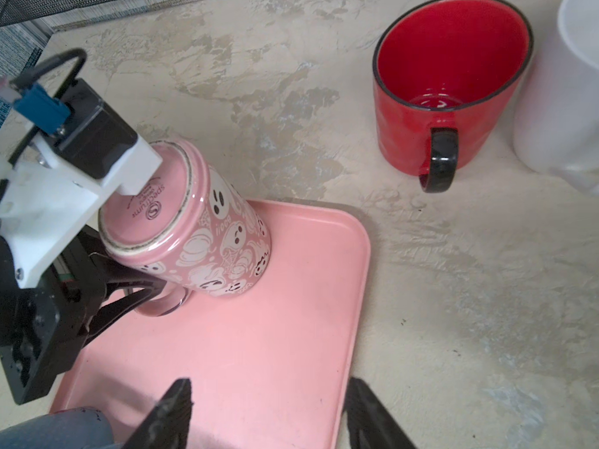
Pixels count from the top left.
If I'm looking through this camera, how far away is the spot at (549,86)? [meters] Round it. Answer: Approximately 0.18 meters.
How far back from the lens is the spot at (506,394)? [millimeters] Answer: 201 millimeters or so.
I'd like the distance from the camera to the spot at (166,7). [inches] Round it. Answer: Around 19 inches.
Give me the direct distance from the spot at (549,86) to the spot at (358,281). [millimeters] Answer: I get 160 millimeters.
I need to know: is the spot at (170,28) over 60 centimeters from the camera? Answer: No.
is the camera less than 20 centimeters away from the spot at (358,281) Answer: No.
